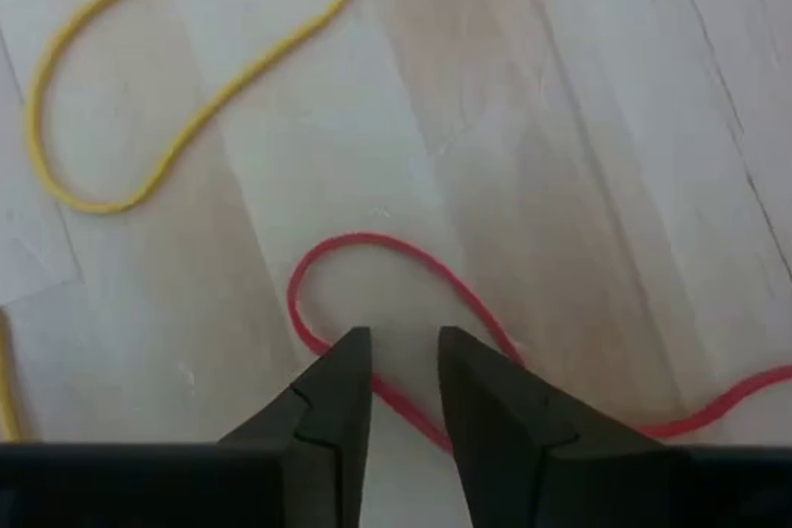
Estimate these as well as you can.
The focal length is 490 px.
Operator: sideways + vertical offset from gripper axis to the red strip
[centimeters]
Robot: right: 8.7, down: 0.7
